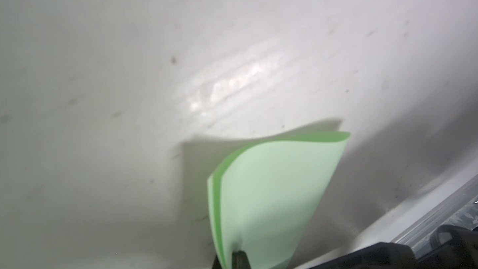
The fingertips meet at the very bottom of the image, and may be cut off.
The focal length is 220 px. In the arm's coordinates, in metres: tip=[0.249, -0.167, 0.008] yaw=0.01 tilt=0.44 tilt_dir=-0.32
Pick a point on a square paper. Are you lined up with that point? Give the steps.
Square paper: at (278, 193)
Going straight down, the gripper lands at: (230, 251)
Error right in the picture ≈ 0.020 m
Error up in the picture ≈ 0.027 m
Picture right, in the arm's axes = (cos(yaw), sin(yaw)) = (cos(0.01), sin(0.01)) = (1.000, 0.010)
Picture up, in the arm's axes = (-sin(yaw), cos(yaw)) = (-0.010, 1.000)
Move = error right × picture right + error up × picture up = 0.020 × (1.000, 0.010) + 0.027 × (-0.010, 1.000) = (0.020, 0.027) m
New position = tip + move = (0.249, -0.167) + (0.020, 0.027) = (0.269, -0.140) m
Distance to move = √(0.020² + 0.027²) = 0.034 m
Lined up (within 0.02 m)? 0.034 ≥ 0.02, so no
